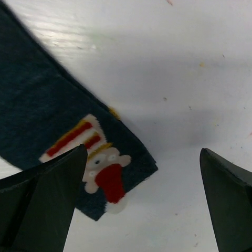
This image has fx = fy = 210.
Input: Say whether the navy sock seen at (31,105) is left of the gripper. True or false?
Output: true
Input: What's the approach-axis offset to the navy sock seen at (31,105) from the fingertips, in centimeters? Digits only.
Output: 2.5
